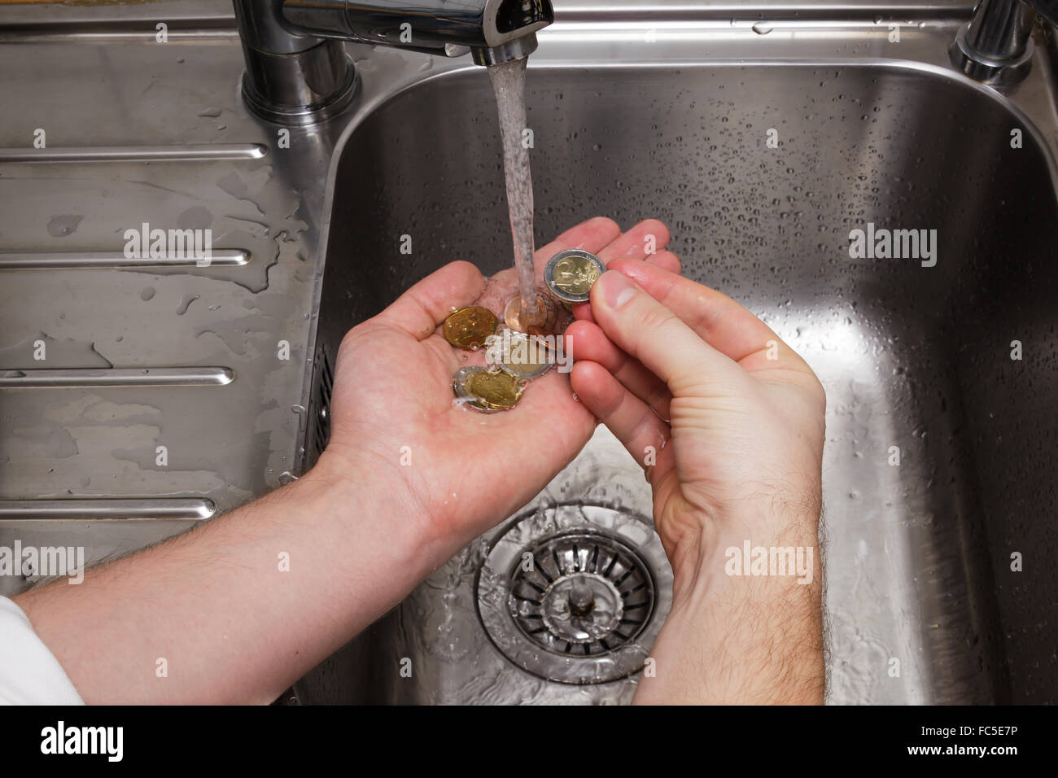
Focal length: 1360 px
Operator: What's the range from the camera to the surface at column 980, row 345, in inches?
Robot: 25.1
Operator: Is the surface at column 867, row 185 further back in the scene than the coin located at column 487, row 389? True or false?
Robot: True
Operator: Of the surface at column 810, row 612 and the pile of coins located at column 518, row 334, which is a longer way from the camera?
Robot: pile of coins located at column 518, row 334
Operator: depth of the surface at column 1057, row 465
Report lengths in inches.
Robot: 22.6
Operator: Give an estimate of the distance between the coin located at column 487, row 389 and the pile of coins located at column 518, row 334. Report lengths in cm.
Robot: 3.8
